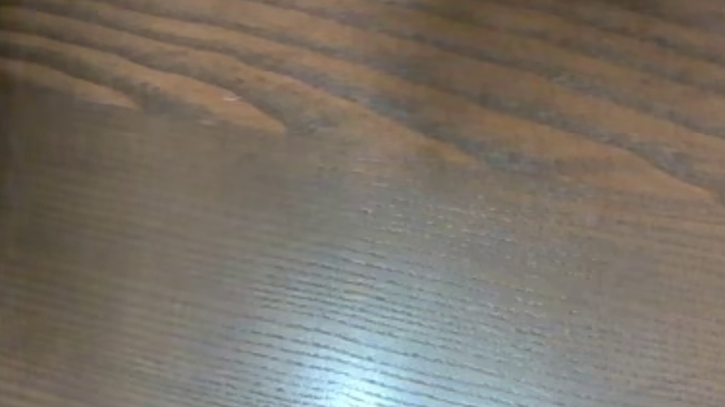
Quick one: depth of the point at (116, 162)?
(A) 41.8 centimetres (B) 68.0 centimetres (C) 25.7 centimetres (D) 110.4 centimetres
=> C
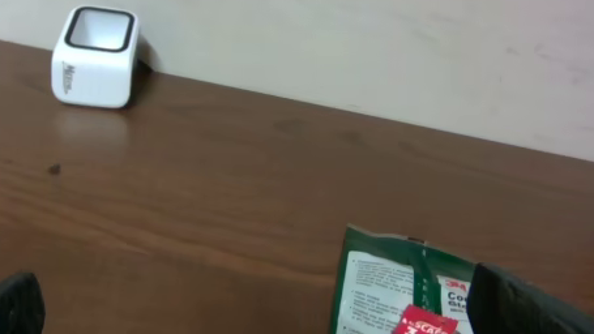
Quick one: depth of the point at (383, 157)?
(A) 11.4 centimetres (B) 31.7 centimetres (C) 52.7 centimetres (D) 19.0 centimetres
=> C
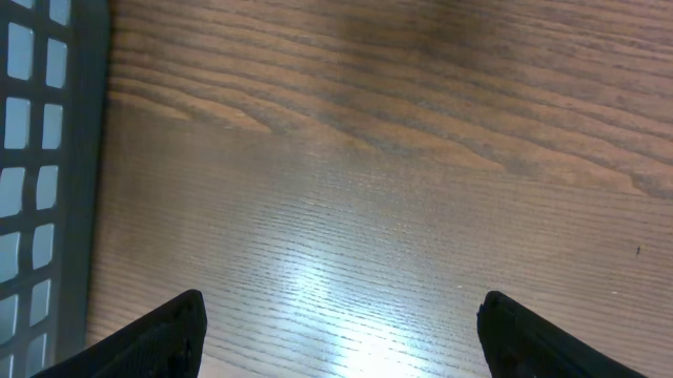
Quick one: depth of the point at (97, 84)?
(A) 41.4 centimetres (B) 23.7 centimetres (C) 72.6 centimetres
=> B
